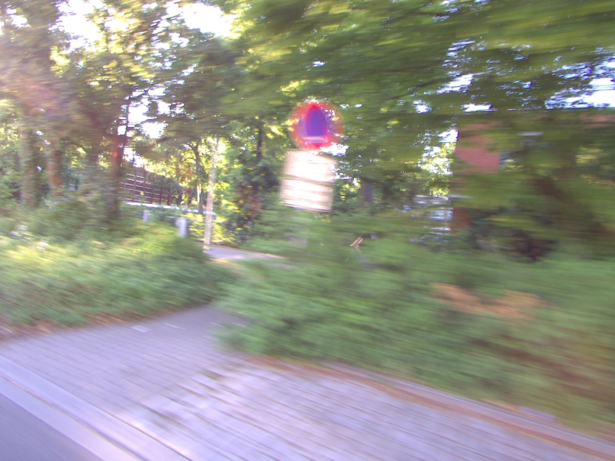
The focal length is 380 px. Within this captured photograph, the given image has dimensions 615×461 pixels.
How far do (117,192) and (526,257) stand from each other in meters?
15.8

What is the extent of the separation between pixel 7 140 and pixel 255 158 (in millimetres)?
24613

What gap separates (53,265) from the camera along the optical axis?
563cm

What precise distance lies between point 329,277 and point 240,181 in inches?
674

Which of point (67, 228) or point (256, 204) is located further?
point (256, 204)

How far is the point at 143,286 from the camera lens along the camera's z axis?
5593mm

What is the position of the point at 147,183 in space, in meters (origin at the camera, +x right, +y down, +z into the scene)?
(-27.47, -7.69, 64.25)

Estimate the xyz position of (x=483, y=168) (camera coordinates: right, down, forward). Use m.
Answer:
(2.09, -0.71, 4.65)

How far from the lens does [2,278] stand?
15.5 ft

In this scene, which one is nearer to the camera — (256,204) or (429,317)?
(429,317)

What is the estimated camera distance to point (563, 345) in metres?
3.49

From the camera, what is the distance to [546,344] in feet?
12.3

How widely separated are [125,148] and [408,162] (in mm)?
7742

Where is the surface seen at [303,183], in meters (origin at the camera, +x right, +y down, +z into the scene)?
(-0.05, -0.56, 4.67)

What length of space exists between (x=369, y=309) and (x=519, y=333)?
1473 mm

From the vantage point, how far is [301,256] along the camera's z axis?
67.5ft

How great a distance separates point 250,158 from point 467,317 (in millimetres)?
17470

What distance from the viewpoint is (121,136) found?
31.7ft

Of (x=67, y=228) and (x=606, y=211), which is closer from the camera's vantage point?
(x=606, y=211)

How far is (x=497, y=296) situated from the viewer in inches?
169

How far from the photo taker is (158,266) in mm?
7561

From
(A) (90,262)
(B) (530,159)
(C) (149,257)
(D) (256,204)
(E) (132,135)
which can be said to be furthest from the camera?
(D) (256,204)

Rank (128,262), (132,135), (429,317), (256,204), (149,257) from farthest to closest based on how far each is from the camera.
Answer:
(256,204), (132,135), (149,257), (128,262), (429,317)
